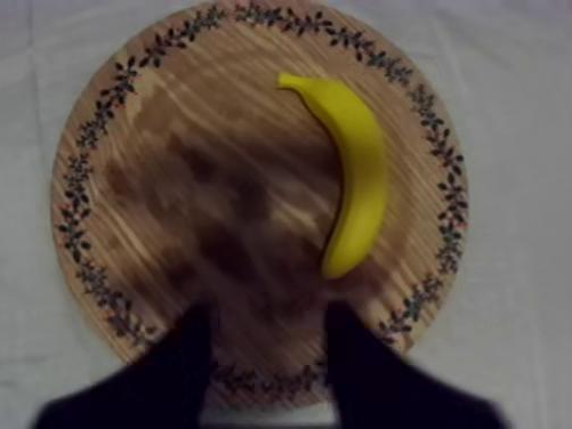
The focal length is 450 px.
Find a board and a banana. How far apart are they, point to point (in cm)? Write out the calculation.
Board: pixel (208, 194), depth ~ 30.4 cm
Banana: pixel (356, 171), depth ~ 28.6 cm
Offset across the image ~ 10.0 cm
Depth offset = 30.4 - 28.6 = 1.8 cm
Total distance = sqrt(offset across the image**2 + depth offset**2) = sqrt(10.0**2 + 1.8**2) = 10.2 cm
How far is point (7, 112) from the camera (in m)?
0.286
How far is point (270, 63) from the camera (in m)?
0.317
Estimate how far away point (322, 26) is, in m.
0.320
